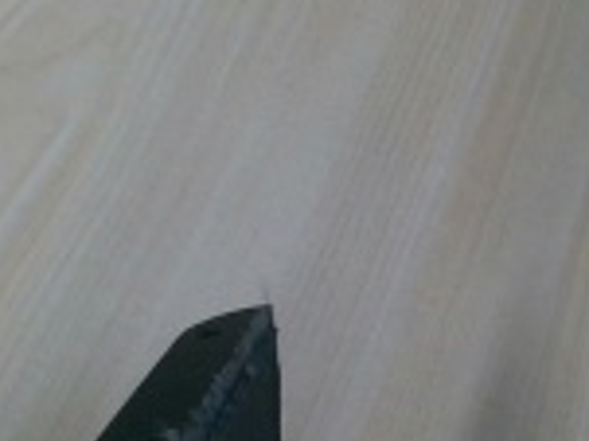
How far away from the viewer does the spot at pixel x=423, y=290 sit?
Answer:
Approximately 0.183 m.
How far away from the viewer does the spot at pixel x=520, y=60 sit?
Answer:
Approximately 0.218 m.
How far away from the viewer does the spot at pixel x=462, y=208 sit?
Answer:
Approximately 0.194 m.
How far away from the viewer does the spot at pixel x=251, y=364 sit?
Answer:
Approximately 0.092 m.
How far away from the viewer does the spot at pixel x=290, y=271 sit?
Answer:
Approximately 0.189 m.
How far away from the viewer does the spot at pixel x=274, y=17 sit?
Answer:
Approximately 0.233 m.
